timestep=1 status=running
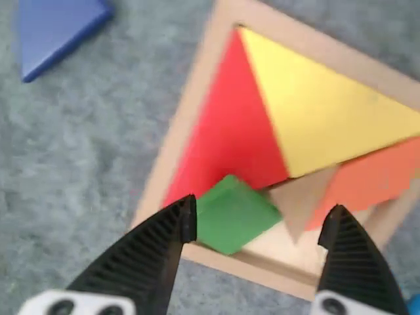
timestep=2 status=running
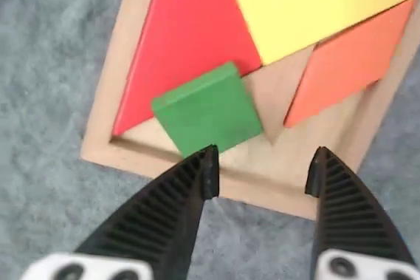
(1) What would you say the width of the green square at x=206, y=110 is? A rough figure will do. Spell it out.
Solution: four centimetres
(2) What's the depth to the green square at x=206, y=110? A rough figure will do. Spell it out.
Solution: thirteen centimetres
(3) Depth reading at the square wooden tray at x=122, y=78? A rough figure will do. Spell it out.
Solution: thirteen centimetres
